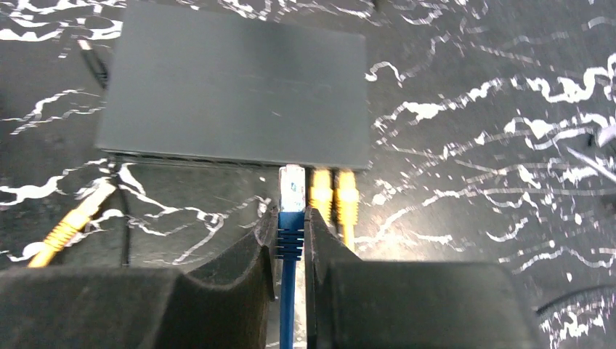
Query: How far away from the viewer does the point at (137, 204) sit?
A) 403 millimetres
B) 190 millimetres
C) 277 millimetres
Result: B)
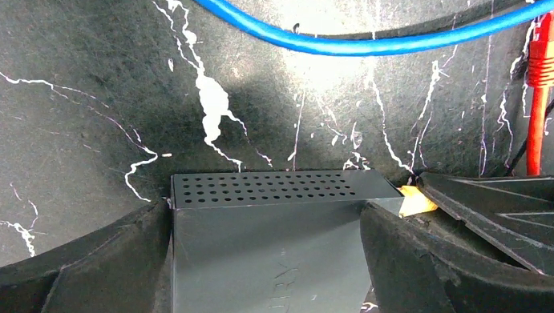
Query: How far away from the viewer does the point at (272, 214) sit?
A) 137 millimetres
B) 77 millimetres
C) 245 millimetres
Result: A)
